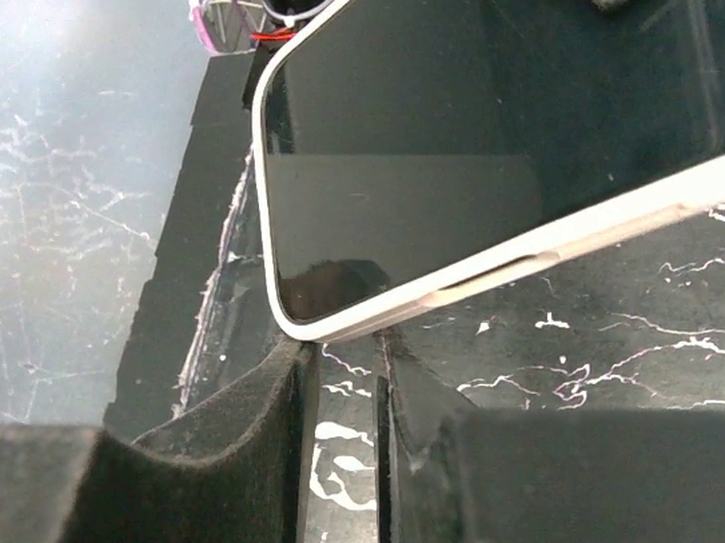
**Which sits closer to the camera, the spot at pixel column 398, row 270 or the spot at pixel column 115, row 359, in this frame?
A) the spot at pixel column 398, row 270
B) the spot at pixel column 115, row 359**
A

**What is the distance between the camera and the spot at pixel column 345, row 107?
A) 121 mm
B) 39 mm
C) 69 mm**
A

**Work out how far the spot at pixel column 338, row 22 is from the camera's viewpoint.
A) 83 mm
B) 127 mm**
B

**In terms of distance to the camera, which is greater: the spot at pixel column 686, row 203 or the spot at pixel column 192, row 23?
A) the spot at pixel column 686, row 203
B) the spot at pixel column 192, row 23**
B

**Estimate how far from the lens the spot at pixel column 309, row 279 is.
A) 121 mm
B) 68 mm**
A

